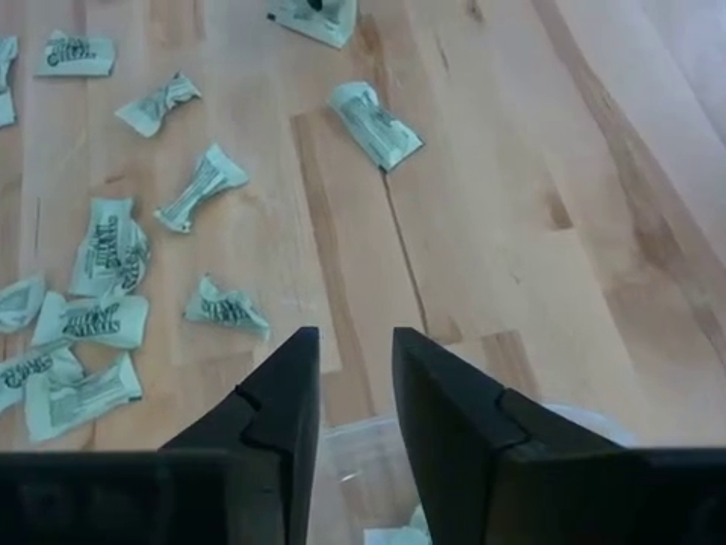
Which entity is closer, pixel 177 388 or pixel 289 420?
pixel 289 420

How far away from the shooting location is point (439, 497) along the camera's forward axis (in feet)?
0.269

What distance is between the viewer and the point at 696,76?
0.286m

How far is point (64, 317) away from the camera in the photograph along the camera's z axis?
0.839ft

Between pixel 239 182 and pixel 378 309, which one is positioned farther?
pixel 239 182

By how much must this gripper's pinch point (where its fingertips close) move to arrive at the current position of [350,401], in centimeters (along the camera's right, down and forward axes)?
(-0.7, 4.4, 12.8)

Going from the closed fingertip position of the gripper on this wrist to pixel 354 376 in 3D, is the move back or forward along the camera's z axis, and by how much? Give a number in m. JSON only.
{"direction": "forward", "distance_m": 0.132}

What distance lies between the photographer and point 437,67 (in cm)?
30.0

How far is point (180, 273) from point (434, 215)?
14.2 centimetres

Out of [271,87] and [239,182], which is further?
[271,87]

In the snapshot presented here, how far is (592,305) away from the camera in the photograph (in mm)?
247

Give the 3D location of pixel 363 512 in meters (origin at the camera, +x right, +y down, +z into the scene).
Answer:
(0.000, 0.107, 0.221)

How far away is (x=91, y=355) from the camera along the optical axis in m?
0.251

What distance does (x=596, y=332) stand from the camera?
243 mm

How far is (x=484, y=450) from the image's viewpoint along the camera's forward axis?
6.6 cm

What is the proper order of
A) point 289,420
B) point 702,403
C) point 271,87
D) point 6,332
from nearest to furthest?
1. point 289,420
2. point 702,403
3. point 6,332
4. point 271,87

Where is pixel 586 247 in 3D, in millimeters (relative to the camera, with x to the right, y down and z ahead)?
(111, -13, 257)

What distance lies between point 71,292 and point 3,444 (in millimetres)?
85

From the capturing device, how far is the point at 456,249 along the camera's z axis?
0.261 metres

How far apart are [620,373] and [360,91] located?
20.1 cm

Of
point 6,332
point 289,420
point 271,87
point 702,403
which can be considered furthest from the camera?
point 271,87

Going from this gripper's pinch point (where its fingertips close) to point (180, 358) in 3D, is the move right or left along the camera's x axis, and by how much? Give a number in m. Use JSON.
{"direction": "left", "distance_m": 0.096}

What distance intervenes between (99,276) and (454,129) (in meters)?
0.217

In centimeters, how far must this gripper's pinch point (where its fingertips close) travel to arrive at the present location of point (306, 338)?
1.7

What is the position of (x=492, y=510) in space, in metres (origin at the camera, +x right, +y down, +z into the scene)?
(0.016, 0.030, 0.065)

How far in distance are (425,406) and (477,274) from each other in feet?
0.581

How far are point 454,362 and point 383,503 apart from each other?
0.523ft
